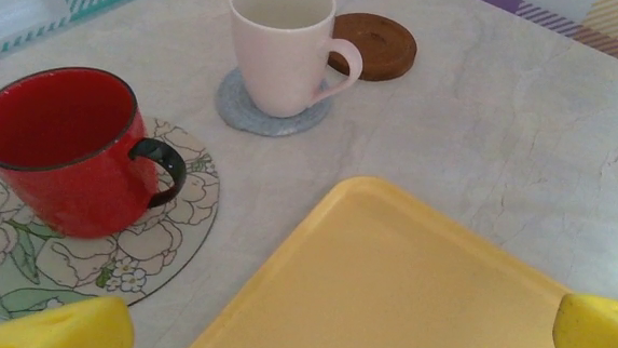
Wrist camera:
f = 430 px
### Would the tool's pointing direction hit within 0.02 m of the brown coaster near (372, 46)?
No.

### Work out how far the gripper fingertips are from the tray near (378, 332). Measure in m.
0.20 m.

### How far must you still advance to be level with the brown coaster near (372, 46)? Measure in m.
0.41 m.

